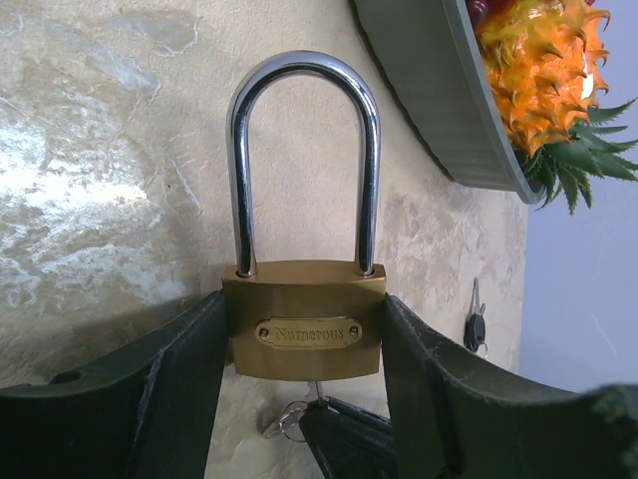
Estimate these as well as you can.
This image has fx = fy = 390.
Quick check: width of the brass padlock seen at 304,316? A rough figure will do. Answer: Best guess: 5 cm.
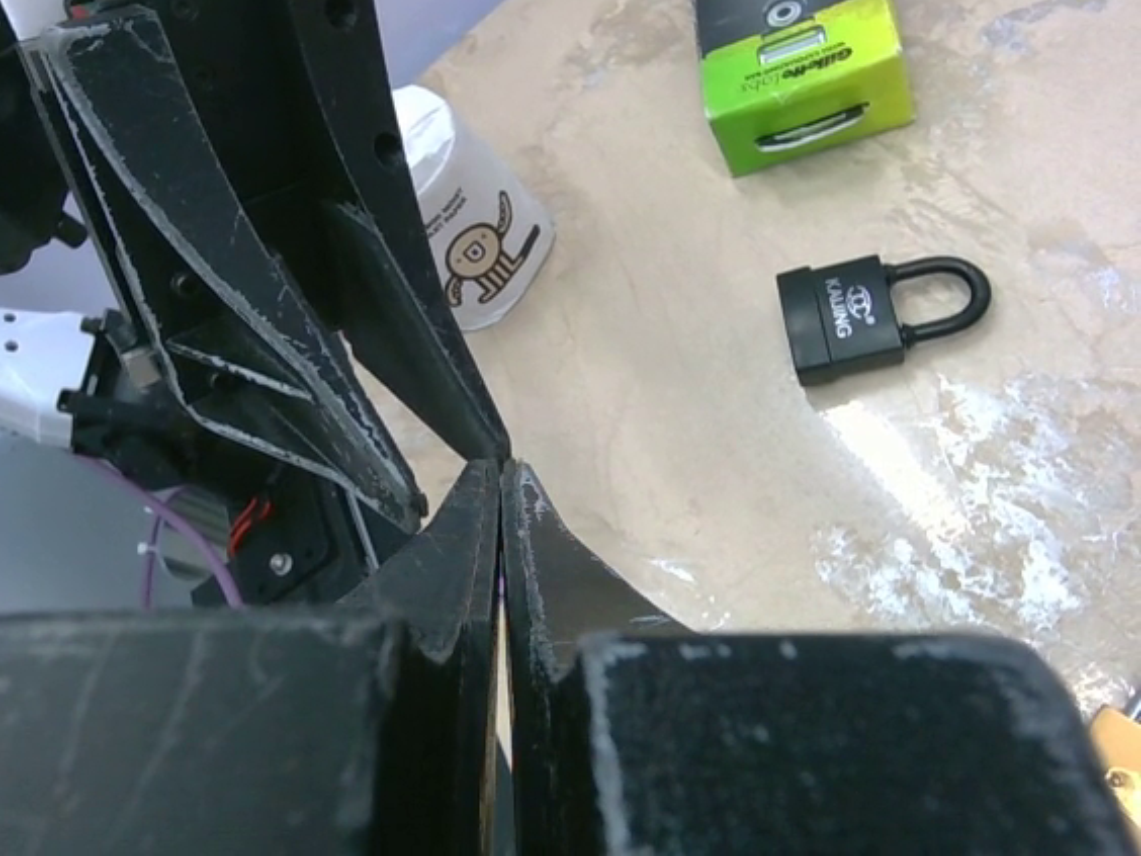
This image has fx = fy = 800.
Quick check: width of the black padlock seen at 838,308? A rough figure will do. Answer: Best guess: 5 cm.
